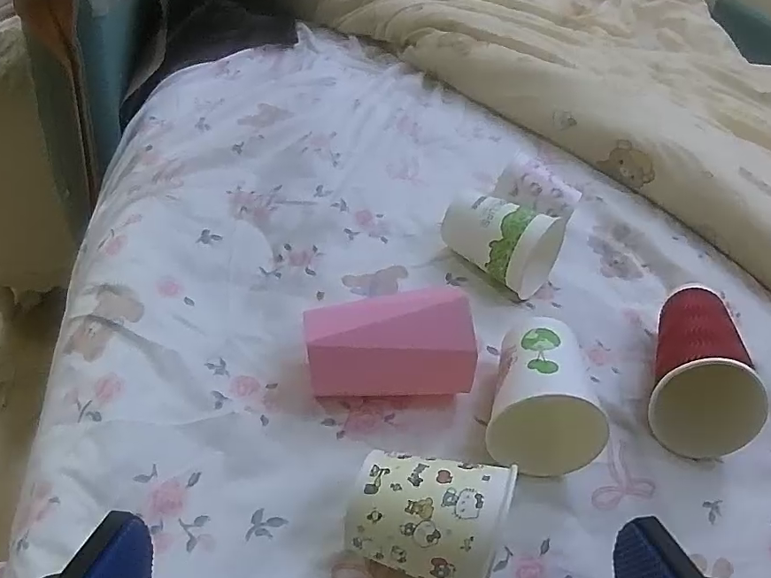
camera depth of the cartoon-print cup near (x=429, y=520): 22.9cm
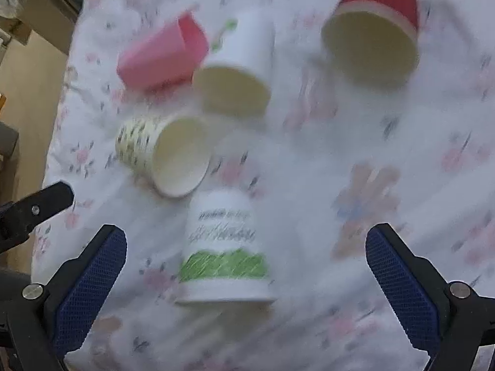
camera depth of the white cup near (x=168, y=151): 25.2cm
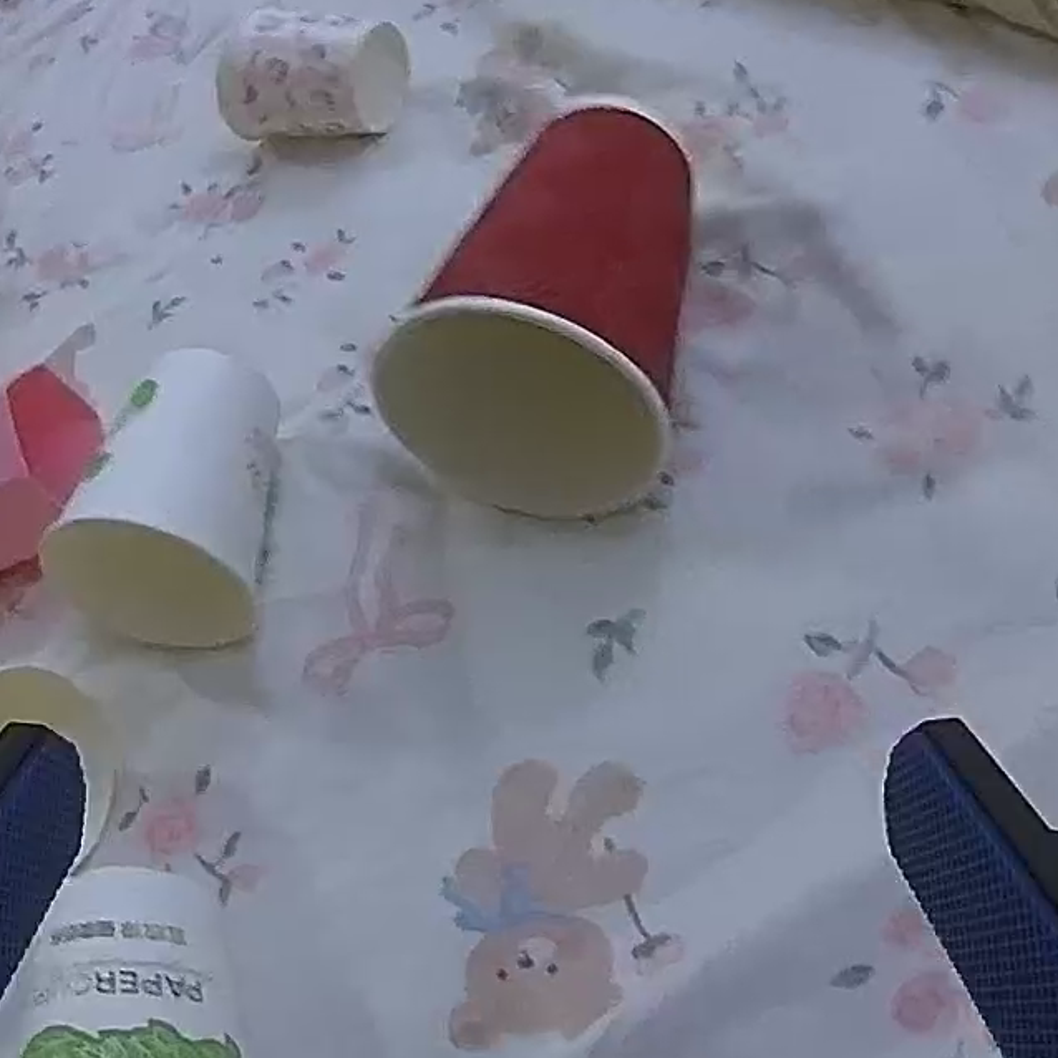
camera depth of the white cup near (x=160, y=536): 27.9cm
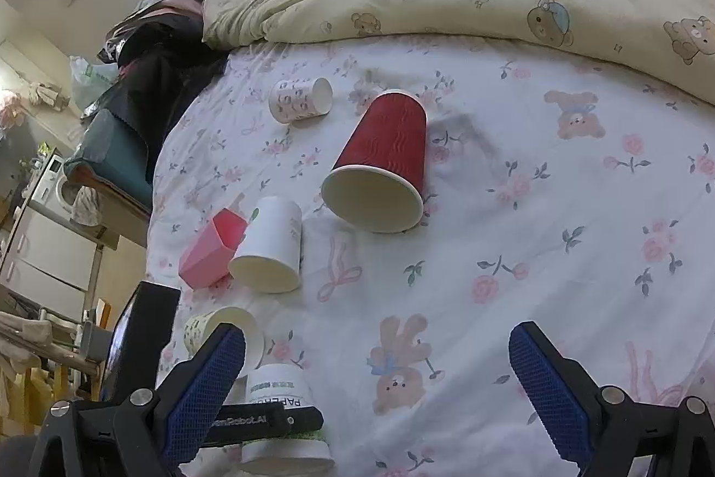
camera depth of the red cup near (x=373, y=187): 26.1cm
